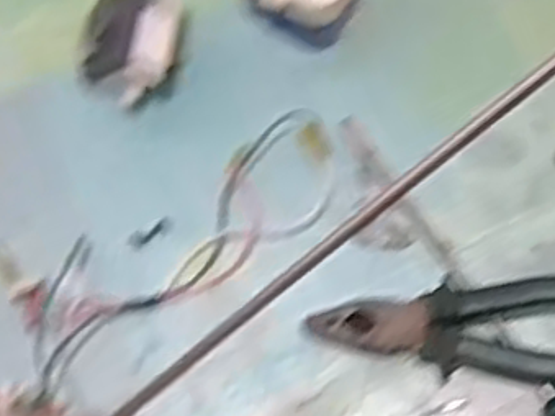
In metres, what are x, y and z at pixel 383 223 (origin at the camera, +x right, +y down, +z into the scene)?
(0.058, 0.009, 0.532)

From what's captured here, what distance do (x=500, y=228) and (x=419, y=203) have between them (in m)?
0.046

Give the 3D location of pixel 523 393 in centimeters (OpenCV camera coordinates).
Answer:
(12.7, 9.6, 49.3)

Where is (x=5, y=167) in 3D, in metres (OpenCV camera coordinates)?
(-0.151, -0.022, 0.565)

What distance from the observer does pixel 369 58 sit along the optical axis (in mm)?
570

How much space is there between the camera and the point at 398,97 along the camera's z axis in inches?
21.97

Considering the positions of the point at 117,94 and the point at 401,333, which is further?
the point at 117,94

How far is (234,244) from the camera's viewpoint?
0.536 m

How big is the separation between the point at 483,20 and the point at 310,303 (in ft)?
0.646

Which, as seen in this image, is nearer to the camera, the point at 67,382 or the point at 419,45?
the point at 67,382

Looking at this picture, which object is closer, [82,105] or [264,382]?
[264,382]

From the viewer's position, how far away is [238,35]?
22.85 inches

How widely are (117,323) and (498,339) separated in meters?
0.203

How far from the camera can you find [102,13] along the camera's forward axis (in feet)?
1.816

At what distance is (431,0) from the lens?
58.0cm

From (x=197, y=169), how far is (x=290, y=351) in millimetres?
114

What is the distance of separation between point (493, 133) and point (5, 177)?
275mm

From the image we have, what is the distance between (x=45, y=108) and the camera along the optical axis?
577mm

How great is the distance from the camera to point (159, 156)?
0.558 meters

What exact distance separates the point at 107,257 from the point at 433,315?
180 millimetres

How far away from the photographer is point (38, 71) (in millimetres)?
587
